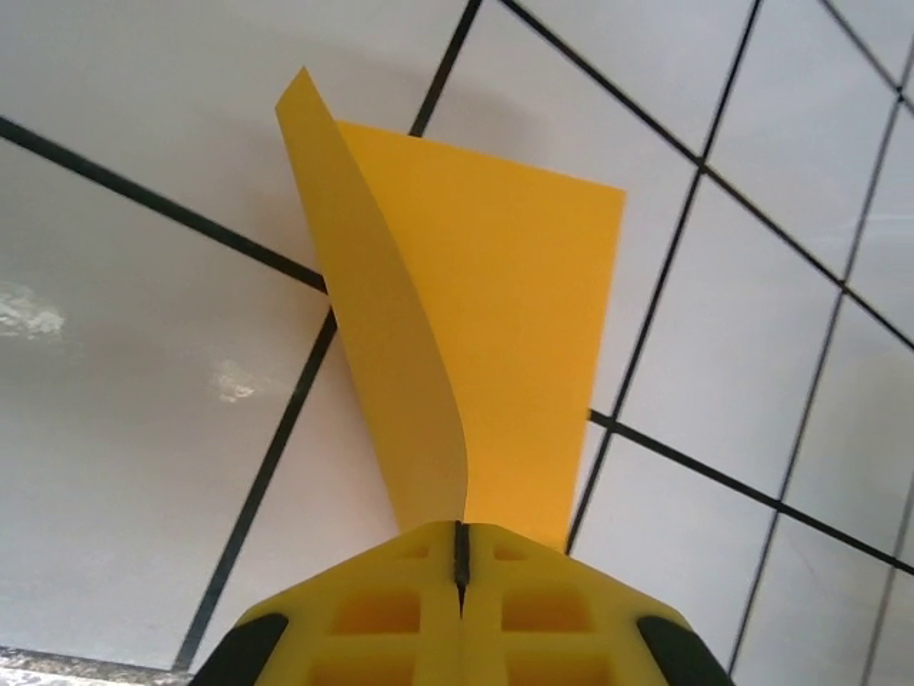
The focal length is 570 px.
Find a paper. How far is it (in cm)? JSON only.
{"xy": [467, 260], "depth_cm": 12.5}
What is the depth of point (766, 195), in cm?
22.1
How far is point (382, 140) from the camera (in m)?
0.12
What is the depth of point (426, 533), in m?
0.09
